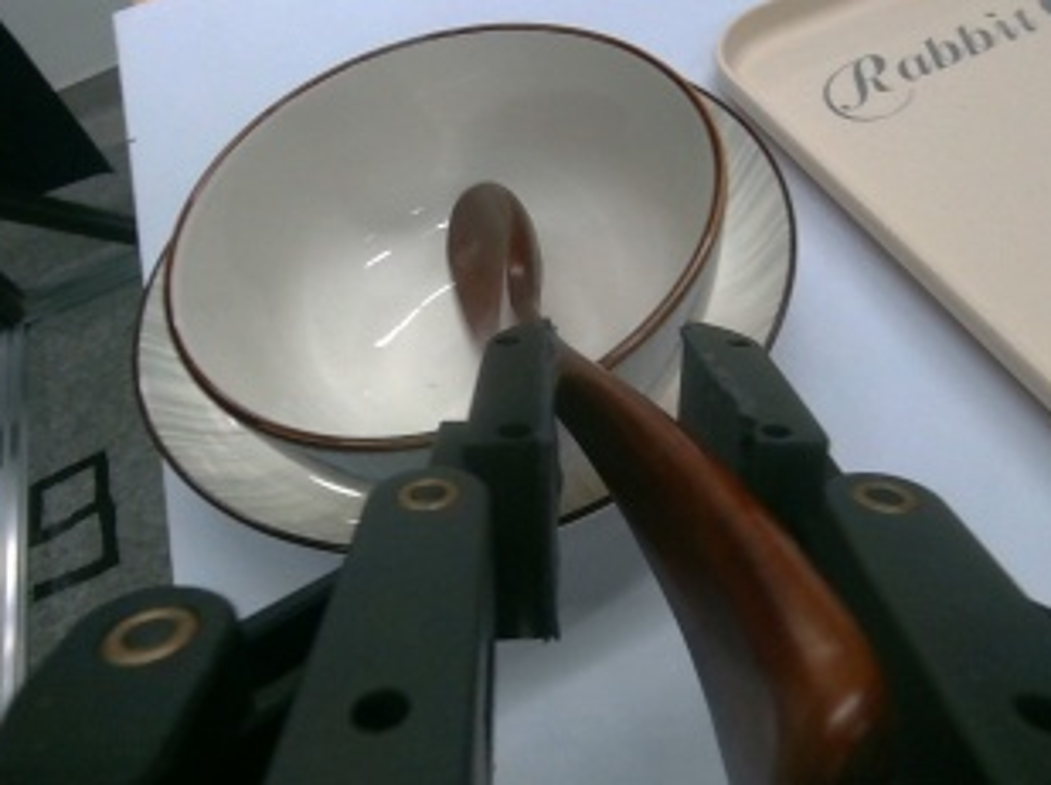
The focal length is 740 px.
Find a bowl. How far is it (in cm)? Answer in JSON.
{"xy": [324, 344], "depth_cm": 19.0}
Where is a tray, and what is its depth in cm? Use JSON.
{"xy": [1042, 134], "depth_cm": 23.1}
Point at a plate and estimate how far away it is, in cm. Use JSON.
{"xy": [294, 497], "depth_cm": 17.4}
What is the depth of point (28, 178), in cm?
116.7
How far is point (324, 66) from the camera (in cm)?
32.1
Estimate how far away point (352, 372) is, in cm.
19.2
